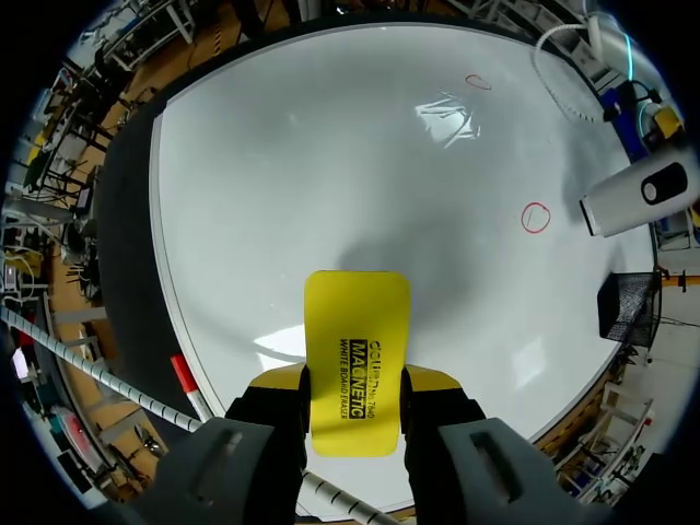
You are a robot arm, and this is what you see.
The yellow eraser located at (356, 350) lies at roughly 93 mm from the camera.
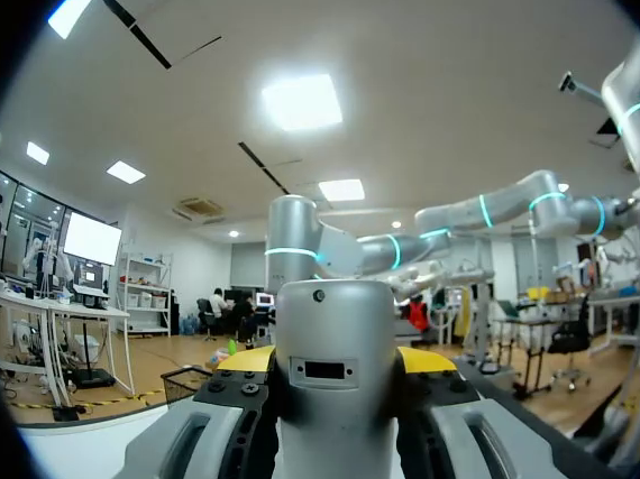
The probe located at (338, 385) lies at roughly 73 mm from the camera.
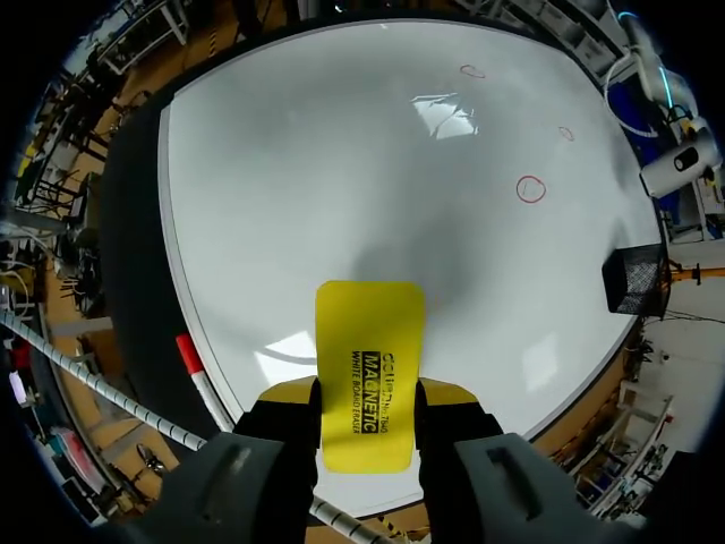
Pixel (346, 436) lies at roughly 92 mm from the camera.
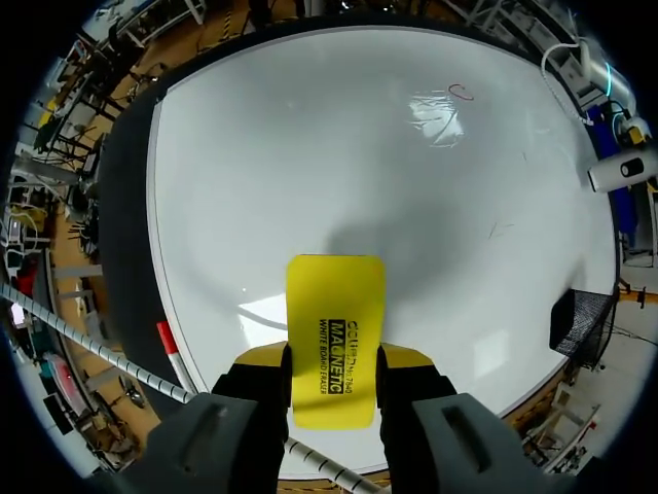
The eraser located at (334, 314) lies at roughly 94 mm from the camera.
